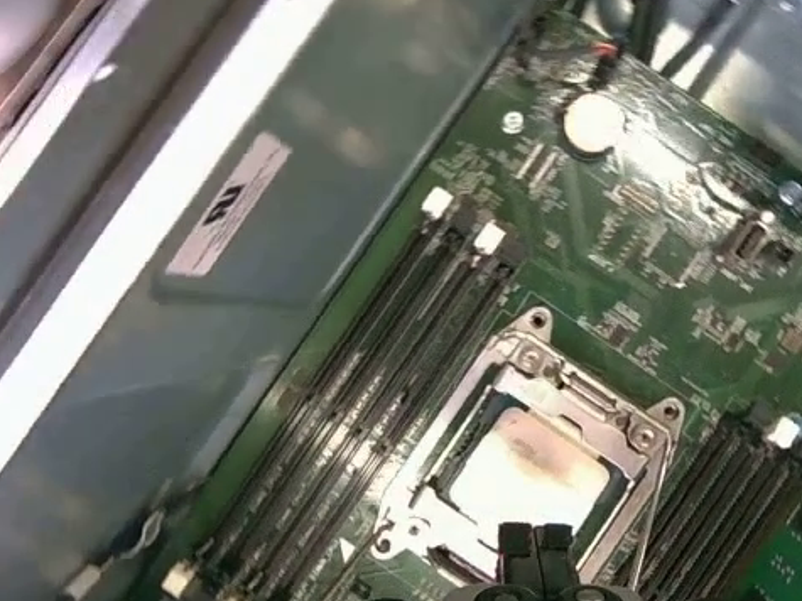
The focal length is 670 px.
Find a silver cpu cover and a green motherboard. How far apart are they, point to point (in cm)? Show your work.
Silver cpu cover: at (532, 441), depth ≈ 22.3 cm
Green motherboard: at (689, 270), depth ≈ 23.4 cm
Offset in the image plane ≈ 8.0 cm
Depth offset = 23.4 − 22.3 = 1.1 cm
Distance = √(offset in the image plane² + depth offset²) = √(8.0² + 1.1²) = 8.1 cm
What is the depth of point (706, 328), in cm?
23.3
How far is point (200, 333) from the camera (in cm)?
14.8
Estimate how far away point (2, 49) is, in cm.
24.1
